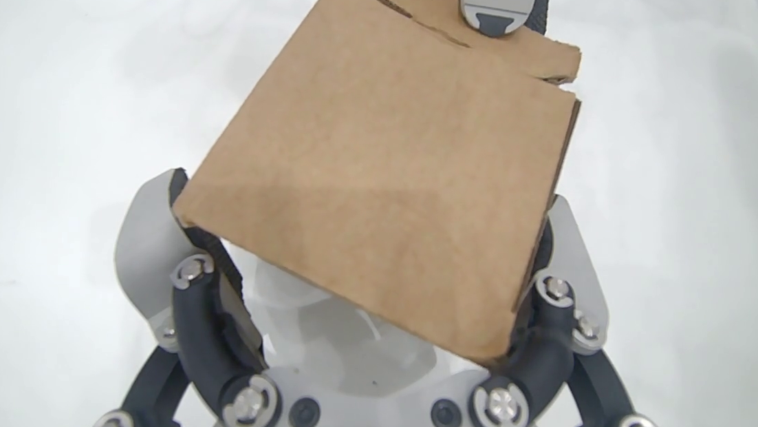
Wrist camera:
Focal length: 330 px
Operator: With the gripper opened to 17 cm, will the brown cardboard carton fit between the fingers? Answer yes or no.
Robot: Yes.
Operator: What's the camera's distance to the brown cardboard carton, in centimeters? Leave out the unit.
Robot: 8.2
